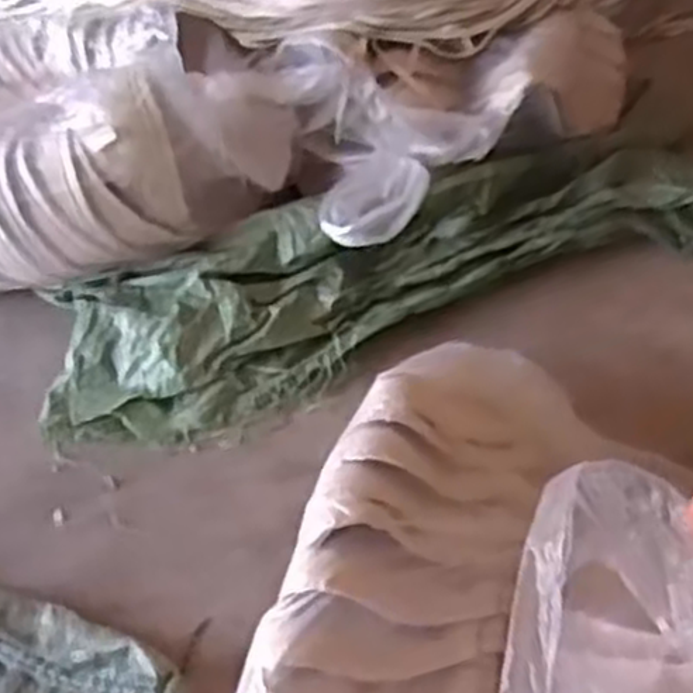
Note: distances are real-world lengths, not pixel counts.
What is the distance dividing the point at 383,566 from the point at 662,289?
55.4 centimetres

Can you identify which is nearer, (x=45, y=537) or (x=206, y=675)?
(x=206, y=675)

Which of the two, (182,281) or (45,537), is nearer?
(45,537)

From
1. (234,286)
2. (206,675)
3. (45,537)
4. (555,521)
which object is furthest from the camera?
(234,286)

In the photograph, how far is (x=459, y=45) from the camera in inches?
45.29

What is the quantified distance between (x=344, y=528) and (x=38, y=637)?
304 millimetres

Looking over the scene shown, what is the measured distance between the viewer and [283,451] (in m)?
0.946

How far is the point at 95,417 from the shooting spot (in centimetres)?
99.5

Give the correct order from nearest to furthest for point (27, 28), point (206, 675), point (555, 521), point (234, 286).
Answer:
1. point (555, 521)
2. point (206, 675)
3. point (234, 286)
4. point (27, 28)

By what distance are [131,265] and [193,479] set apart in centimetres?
28.1

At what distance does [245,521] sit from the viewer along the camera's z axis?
2.983ft

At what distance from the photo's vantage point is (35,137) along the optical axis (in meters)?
1.026

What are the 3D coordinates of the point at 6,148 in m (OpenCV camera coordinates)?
(-0.329, -0.192, 1.027)

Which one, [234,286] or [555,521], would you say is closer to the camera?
[555,521]

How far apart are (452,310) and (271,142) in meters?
0.285

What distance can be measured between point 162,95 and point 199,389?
0.937ft

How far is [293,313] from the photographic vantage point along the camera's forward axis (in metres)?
1.055

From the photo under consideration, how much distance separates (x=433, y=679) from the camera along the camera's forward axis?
701 mm

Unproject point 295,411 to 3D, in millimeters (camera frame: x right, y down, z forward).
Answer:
(-50, 64, 1017)

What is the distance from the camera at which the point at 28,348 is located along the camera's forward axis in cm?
109.2

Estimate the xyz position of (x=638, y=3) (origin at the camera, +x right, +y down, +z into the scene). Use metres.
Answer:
(0.425, -0.498, 1.501)

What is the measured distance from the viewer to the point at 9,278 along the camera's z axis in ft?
3.501

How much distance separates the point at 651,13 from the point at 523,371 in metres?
0.865
